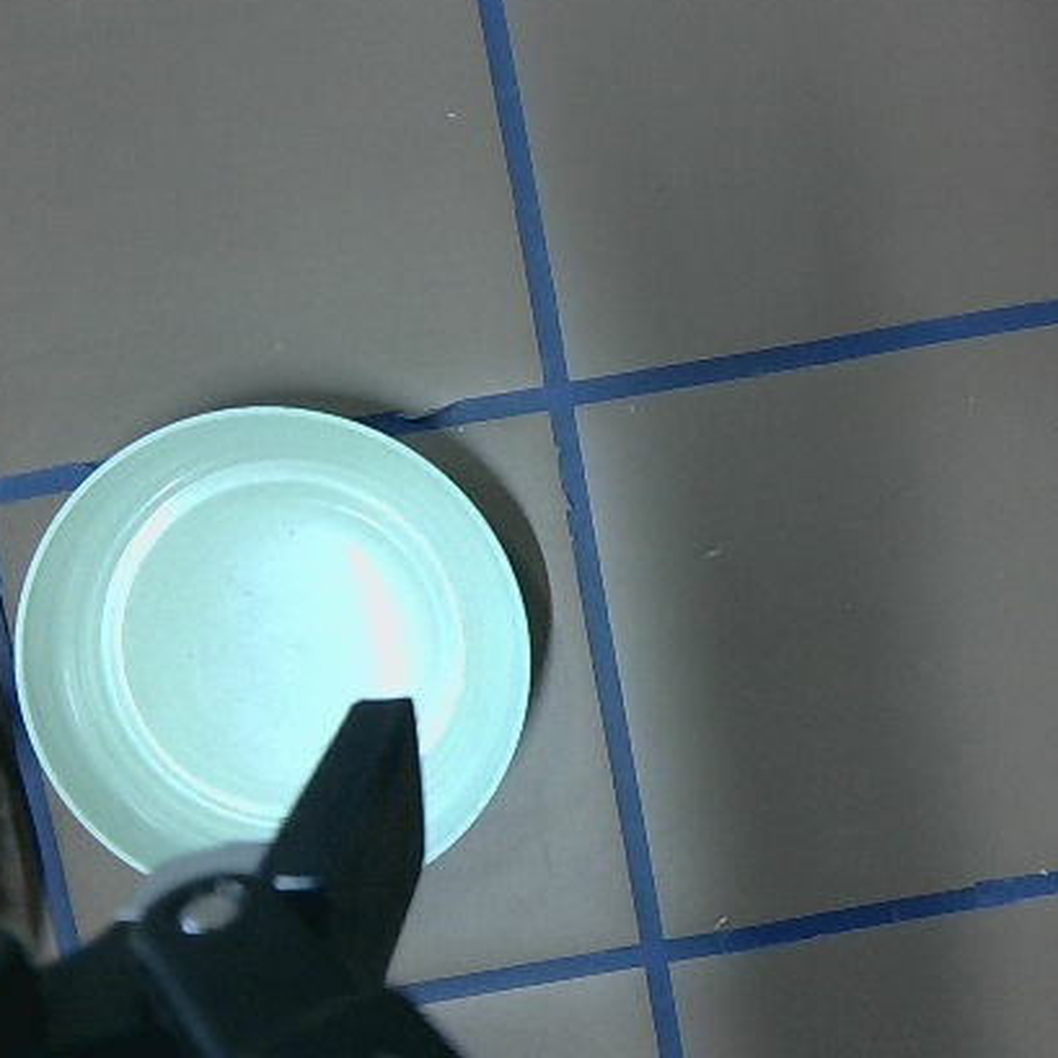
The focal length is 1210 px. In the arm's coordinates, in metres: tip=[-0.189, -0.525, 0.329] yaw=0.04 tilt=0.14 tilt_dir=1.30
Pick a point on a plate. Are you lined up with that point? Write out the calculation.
Plate: at (267, 567)
Where the gripper would land: (707, 475)
Error right in the image ≈ -0.169 m
Error up in the image ≈ -0.032 m
Image right, in the arm's axes = (cos(yaw), sin(yaw)) = (cos(0.04), sin(0.04)) = (0.999, 0.040)
Image up, in the arm's axes = (-sin(yaw), cos(yaw)) = (-0.040, 0.999)
Move = error right · image right + error up · image up = -0.169 · (0.999, 0.040) + (-0.032) · (-0.040, 0.999) = (-0.168, -0.039) m
Goal = tip + move = (-0.189, -0.525) + (-0.168, -0.039) = (-0.357, -0.564) m
Length of the move = √((-0.168)² + (-0.039)²) = 0.172 m
Lined up (within 0.02 m)? 0.172 ≥ 0.02, so no
